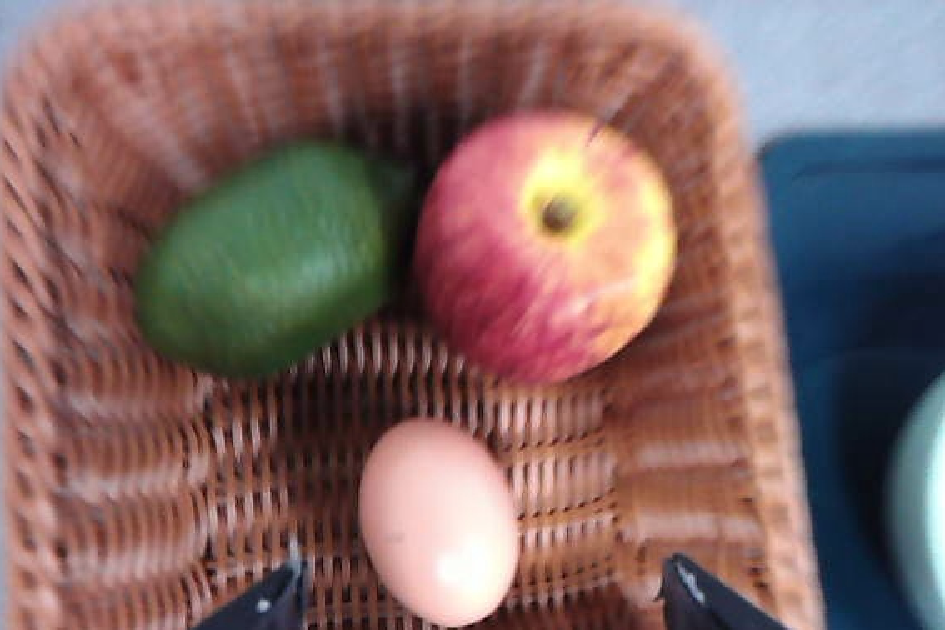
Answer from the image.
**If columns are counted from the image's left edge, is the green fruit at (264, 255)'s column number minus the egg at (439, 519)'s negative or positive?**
Negative

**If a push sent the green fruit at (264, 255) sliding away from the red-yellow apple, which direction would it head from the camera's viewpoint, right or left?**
Left

